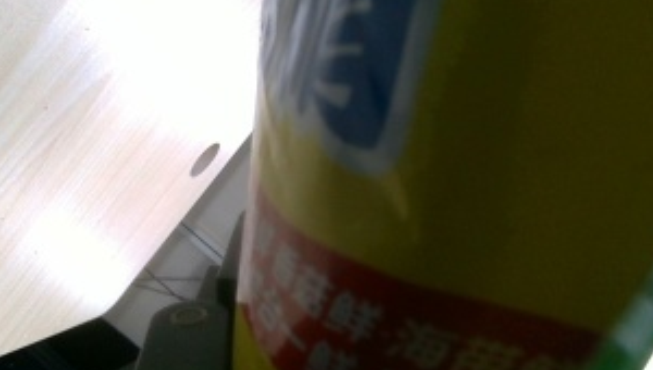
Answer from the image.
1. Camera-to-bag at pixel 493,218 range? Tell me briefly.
2 in.
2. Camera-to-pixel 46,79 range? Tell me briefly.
9 in.
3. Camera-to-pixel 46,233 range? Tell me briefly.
12 in.
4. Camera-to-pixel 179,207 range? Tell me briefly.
20 in.
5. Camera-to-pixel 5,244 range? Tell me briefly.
11 in.
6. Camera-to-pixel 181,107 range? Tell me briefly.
15 in.
